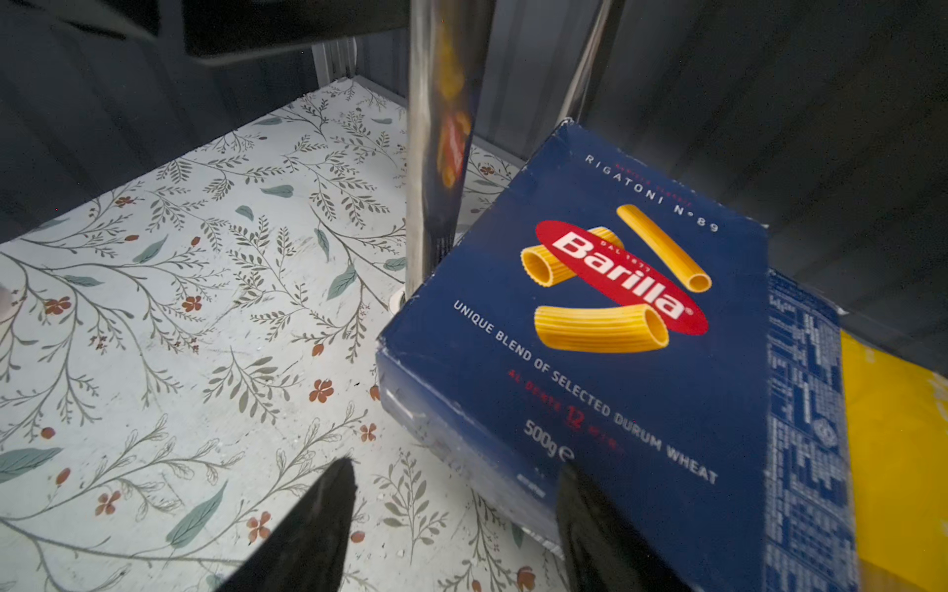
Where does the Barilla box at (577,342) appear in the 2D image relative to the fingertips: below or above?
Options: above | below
above
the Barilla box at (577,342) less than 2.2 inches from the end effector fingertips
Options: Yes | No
No
